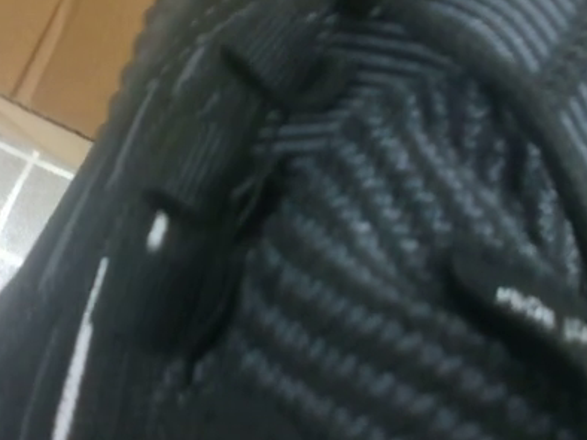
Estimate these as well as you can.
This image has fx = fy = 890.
<question>please estimate depth for the surface at 176,157
A. 1.4 inches B. 7.6 inches C. 4.3 inches D. 2.4 inches</question>
<answer>C. 4.3 inches</answer>
<question>From this vantage point, how far off is the surface at 152,310?
A. 4.0 inches B. 2.4 inches C. 6.5 inches D. 1.5 inches</question>
<answer>A. 4.0 inches</answer>
<question>Report the depth value at the surface at 443,54.
A. 4.9 inches B. 10.5 inches</question>
<answer>A. 4.9 inches</answer>
<question>As seen in the photo, which lies farther from the camera: the surface at 81,297 or the surface at 386,27?
A. the surface at 386,27 B. the surface at 81,297</question>
<answer>A. the surface at 386,27</answer>
<question>What distance separates the surface at 386,27 from the surface at 176,157?
A. 0.7 inches B. 1.4 inches C. 0.3 inches D. 3.0 inches</question>
<answer>B. 1.4 inches</answer>
<question>Find the distance between the surface at 310,120 and the camera.
A. 9.5 inches B. 6.6 inches C. 4.5 inches D. 3.1 inches</question>
<answer>C. 4.5 inches</answer>
